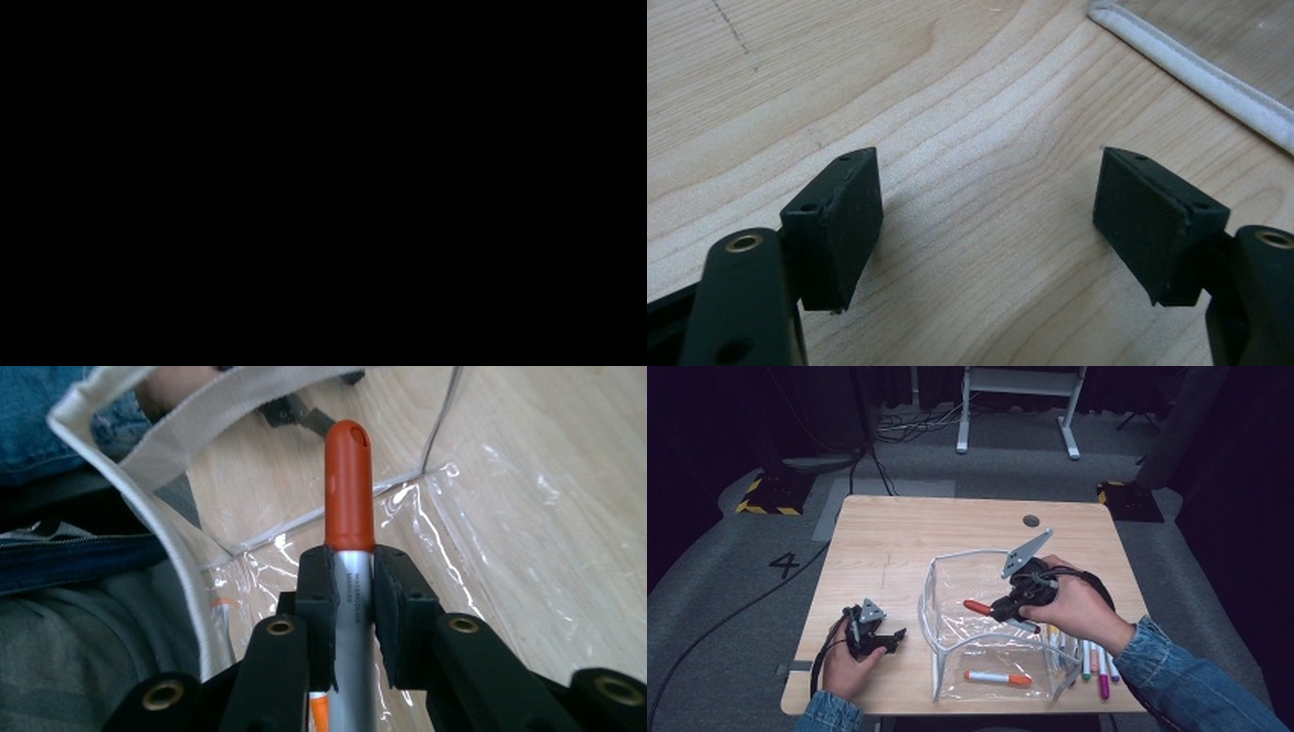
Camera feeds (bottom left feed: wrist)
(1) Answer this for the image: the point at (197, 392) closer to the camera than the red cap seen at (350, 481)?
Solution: no
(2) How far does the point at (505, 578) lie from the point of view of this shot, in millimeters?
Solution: 279 mm
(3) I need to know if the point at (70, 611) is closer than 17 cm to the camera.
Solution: no
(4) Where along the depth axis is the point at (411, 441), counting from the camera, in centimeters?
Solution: 32.5 cm
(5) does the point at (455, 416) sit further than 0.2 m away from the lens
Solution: yes
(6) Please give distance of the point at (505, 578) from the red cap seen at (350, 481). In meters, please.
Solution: 0.217 m
